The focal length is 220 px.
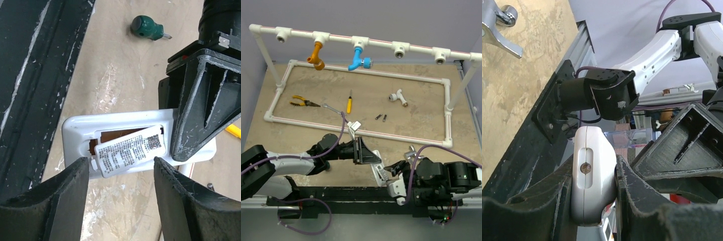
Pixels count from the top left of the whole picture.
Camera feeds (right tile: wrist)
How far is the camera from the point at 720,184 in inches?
8.83

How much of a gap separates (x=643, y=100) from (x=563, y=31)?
0.38 metres

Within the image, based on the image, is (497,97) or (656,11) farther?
(656,11)

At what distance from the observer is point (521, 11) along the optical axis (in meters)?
0.34

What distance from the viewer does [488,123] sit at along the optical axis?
0.846 feet

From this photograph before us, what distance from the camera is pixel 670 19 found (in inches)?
19.60

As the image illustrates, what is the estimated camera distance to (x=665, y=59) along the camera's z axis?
0.46 metres

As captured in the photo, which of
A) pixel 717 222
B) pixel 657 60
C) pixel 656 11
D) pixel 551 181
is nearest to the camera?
pixel 717 222

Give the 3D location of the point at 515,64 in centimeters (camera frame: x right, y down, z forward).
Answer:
(-12.6, -8.0, 31.4)

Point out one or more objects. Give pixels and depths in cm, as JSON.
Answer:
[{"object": "silver tap fitting", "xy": [489, 25], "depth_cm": 23.4}, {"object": "white remote control", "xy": [592, 165], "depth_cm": 10.1}]

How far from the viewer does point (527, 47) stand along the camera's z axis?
1.140ft

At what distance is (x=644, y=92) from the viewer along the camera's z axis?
77.3cm

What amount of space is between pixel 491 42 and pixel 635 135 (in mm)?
487

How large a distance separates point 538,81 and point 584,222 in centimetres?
31.0

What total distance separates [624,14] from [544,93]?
0.36 metres

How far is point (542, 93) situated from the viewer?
1.246ft

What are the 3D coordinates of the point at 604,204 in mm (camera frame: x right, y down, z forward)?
(1, 38, 97)
